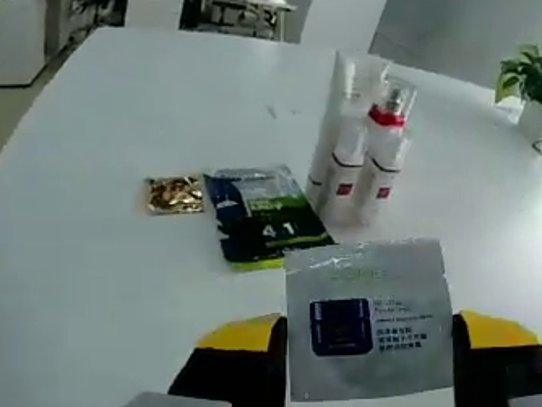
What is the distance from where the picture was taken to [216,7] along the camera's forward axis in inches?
138.35

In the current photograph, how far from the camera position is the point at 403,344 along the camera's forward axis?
109 millimetres

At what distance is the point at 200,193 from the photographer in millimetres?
383

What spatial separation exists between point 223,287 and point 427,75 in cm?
124.1

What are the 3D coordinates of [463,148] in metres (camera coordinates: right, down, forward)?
(0.411, -0.115, 0.649)

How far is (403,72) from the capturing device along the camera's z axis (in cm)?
110.7

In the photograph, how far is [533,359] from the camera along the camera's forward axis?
0.06m

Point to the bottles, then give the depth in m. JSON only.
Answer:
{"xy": [356, 159], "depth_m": 0.332}

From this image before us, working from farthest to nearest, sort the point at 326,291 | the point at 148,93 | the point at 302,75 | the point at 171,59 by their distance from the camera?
1. the point at 302,75
2. the point at 171,59
3. the point at 148,93
4. the point at 326,291

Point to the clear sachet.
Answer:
(367,317)

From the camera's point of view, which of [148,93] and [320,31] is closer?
[148,93]

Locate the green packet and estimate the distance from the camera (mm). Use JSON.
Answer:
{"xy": [260, 216], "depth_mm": 368}

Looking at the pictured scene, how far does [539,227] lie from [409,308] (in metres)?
0.51

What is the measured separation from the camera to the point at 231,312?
10.81 inches

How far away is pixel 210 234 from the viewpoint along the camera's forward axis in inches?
13.37

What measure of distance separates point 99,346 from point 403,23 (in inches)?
145.55

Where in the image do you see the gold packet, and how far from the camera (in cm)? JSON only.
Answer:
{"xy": [174, 193], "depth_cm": 37.6}

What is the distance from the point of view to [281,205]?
388mm

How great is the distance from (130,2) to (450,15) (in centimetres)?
268.2

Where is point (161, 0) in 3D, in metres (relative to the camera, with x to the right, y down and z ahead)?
(-0.799, -1.245, 1.880)

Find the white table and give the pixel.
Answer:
(73, 269)
